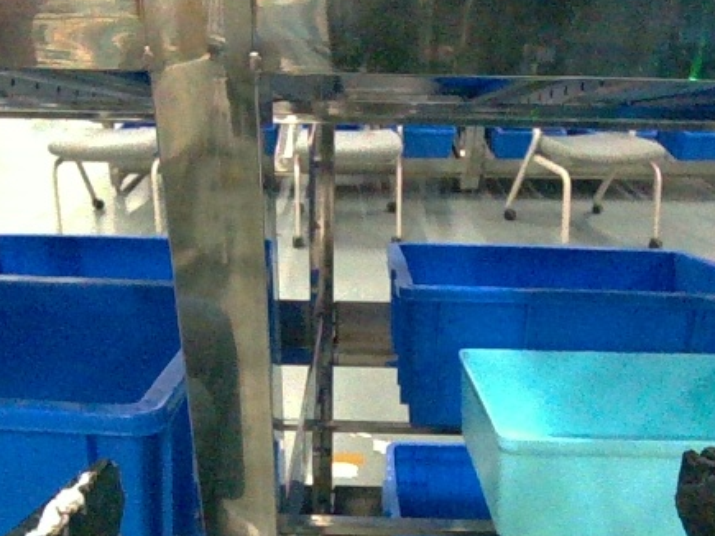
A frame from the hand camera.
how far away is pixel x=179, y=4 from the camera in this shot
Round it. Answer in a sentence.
In this image, the depth of pixel x=179, y=4 is roughly 22 cm.
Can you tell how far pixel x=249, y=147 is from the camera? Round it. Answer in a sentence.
Pixel x=249, y=147 has a depth from the camera of 24 cm.
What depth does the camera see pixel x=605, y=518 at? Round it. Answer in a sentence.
The distance from the camera to pixel x=605, y=518 comes out to 54 cm.
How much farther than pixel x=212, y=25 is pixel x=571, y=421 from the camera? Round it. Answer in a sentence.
With pixel x=212, y=25 set to zero depth, pixel x=571, y=421 sits at 54 cm.
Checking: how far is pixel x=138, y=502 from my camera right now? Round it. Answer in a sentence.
The z-distance from the camera to pixel x=138, y=502 is 40 cm.
